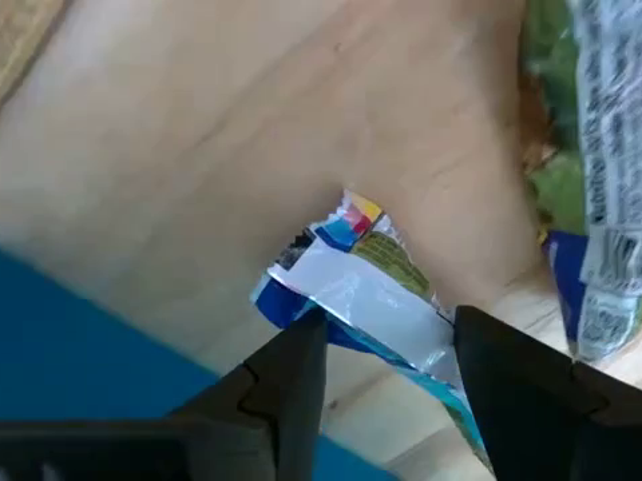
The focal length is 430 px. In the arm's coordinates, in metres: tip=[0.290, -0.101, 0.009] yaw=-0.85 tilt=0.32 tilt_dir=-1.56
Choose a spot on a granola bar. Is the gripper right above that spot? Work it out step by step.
Granola bar: pixel (357, 282)
Where the gripper would land: (387, 320)
Gap right in the image ≈ -0.008 m
Gap up in the image ≈ 0.014 m
Image right, in the arm's axes = (cos(yaw), sin(yaw)) = (cos(-0.85), sin(-0.85)) = (0.660, -0.751)
Image up, in the arm's axes = (-sin(yaw), cos(yaw)) = (0.751, 0.660)
Move = gap right * image right + gap up * image up = -0.008 * (0.660, -0.751) + 0.014 * (0.751, 0.660) = (0.005, 0.015) m
New position = tip + move = (0.290, -0.101) + (0.005, 0.015) = (0.295, -0.086) m
Distance to move = sqrt(0.005^2 + 0.015^2) = 0.016 m
Lined up (within 0.02 m)? 0.016 < 0.02, so yes
